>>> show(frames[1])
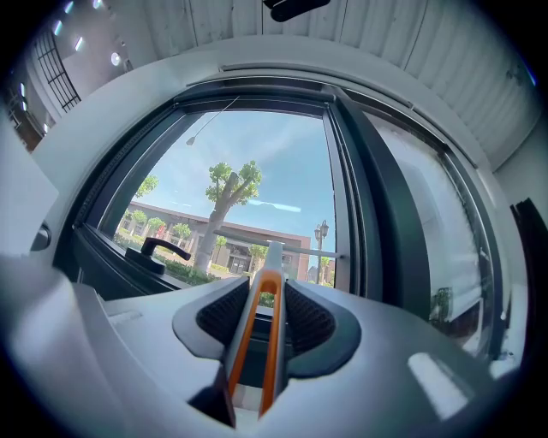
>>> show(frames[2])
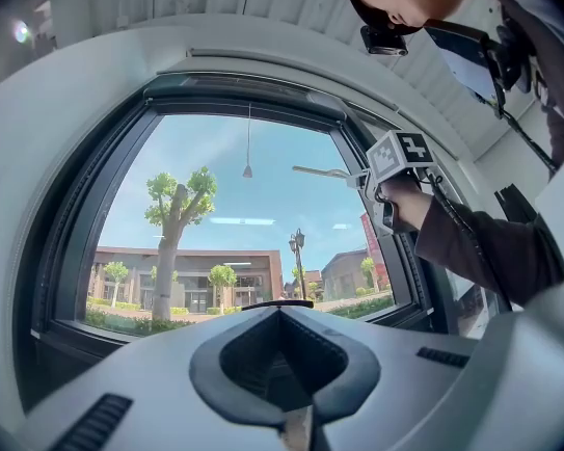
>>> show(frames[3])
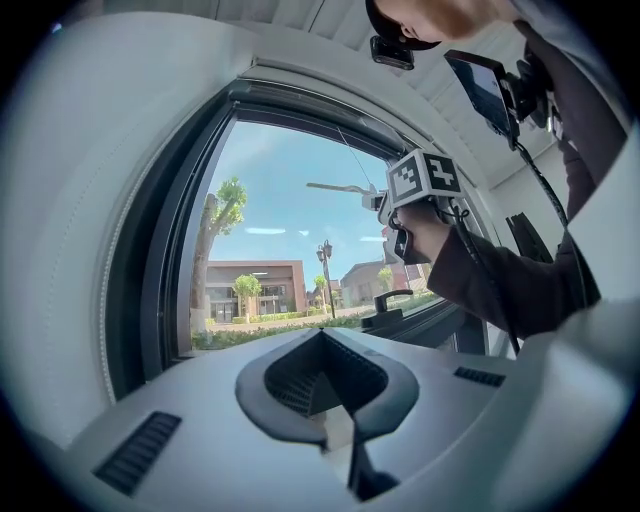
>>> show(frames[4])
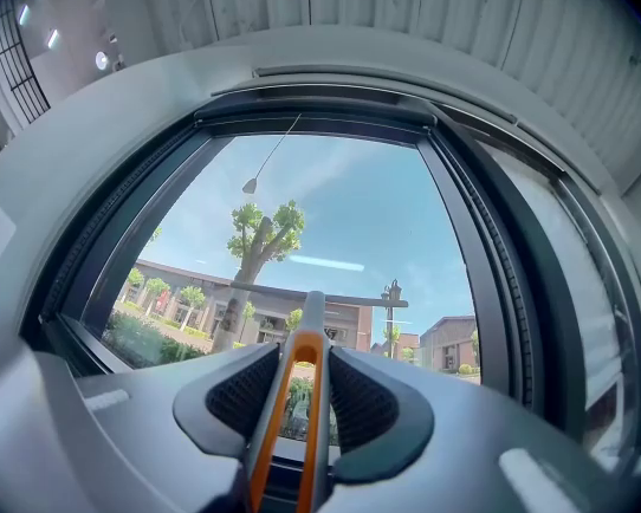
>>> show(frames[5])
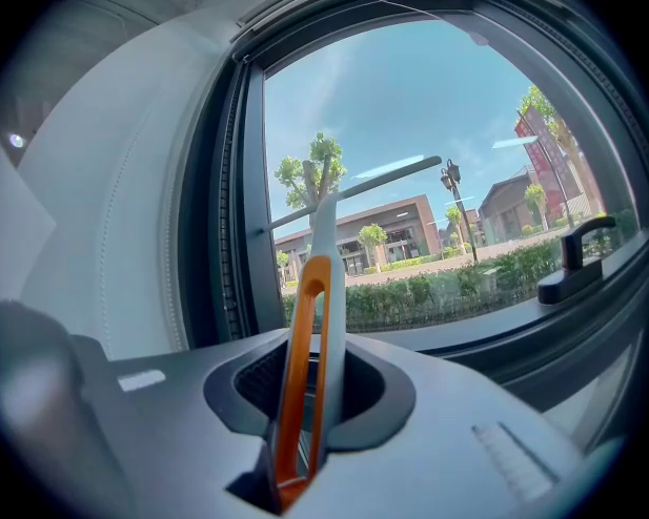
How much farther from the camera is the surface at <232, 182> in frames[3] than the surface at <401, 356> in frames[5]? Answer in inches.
10 in.
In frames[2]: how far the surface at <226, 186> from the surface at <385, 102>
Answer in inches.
66 in.
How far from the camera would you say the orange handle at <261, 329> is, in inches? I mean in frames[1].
5 in.
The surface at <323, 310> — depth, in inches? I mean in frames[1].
2 in.
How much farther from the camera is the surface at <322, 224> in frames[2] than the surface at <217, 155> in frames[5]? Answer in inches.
8 in.
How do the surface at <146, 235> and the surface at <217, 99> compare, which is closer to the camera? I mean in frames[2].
The surface at <146, 235>.
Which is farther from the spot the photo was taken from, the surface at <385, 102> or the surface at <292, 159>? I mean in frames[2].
The surface at <385, 102>.
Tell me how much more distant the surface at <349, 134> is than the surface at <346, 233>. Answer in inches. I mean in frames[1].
3 in.
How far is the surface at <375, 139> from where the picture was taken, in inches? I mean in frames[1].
10 in.
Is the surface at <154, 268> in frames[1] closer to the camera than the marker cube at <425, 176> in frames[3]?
No.
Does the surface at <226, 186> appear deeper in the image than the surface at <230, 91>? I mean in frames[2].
No.
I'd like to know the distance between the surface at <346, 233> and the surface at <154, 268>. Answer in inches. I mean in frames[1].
14 in.
